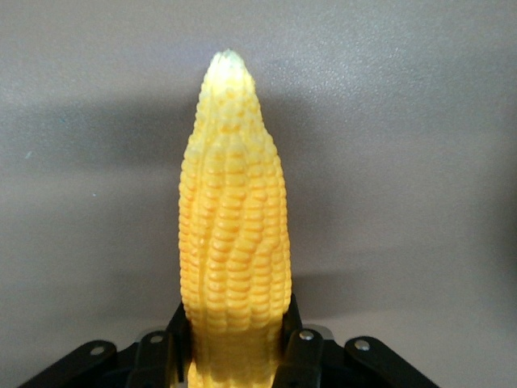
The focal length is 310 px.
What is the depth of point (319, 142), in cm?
13.7
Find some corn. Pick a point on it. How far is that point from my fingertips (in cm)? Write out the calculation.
Where the fingertips would meet: pixel (239, 309), depth: about 16.4 cm
Corn: pixel (234, 238), depth: about 11.6 cm
Forward = object depth - fingertip depth = 11.6 - 16.4 = -4.8 cm
Right of the fingertips: about 0.1 cm
Down from the fingertips: about -4.4 cm
Straight-line distance = sqrt(forward^2 + right^2 + down^2) = sqrt((-4.8)^2 + 0.1^2 + (-4.4)^2) = 6.5 cm
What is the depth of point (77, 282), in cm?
15.8
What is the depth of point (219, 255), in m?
0.117
